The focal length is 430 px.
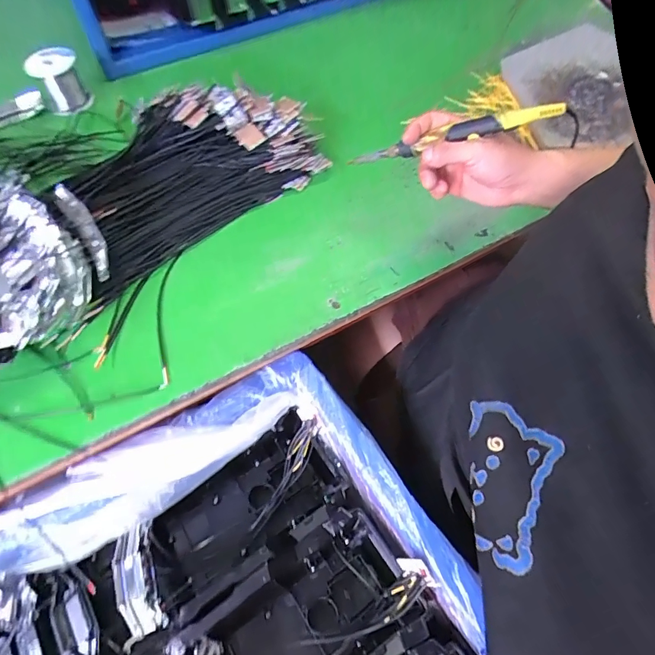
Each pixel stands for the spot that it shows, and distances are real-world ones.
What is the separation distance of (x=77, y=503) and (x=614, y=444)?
41.8 centimetres

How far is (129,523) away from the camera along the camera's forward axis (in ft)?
1.28

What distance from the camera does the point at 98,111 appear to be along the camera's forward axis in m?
0.63

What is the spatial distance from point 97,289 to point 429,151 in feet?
1.20

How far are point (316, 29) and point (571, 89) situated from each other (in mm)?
431

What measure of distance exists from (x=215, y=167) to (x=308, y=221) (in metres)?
0.14

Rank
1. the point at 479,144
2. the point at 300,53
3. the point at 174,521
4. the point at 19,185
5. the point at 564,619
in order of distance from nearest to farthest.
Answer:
the point at 564,619
the point at 479,144
the point at 19,185
the point at 174,521
the point at 300,53

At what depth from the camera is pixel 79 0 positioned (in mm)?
652

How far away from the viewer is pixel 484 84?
64.2cm

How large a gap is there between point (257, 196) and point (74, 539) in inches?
15.74

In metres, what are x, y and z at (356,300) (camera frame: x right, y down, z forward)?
(0.031, -0.029, 0.454)

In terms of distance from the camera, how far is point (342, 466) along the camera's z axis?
432mm

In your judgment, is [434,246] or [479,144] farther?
[434,246]

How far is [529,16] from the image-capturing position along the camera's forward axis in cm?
75.8

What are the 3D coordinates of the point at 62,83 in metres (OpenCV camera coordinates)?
(-0.385, -0.355, 0.619)

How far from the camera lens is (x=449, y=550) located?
0.36 metres

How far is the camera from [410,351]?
48.3 centimetres

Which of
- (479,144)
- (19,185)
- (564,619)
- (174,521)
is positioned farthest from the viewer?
(174,521)

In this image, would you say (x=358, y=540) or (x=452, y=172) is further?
(x=358, y=540)

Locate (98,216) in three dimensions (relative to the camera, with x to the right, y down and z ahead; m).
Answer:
(-0.264, -0.128, 0.491)

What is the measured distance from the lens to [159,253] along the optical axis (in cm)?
48.5

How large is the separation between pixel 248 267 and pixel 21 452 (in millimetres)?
271
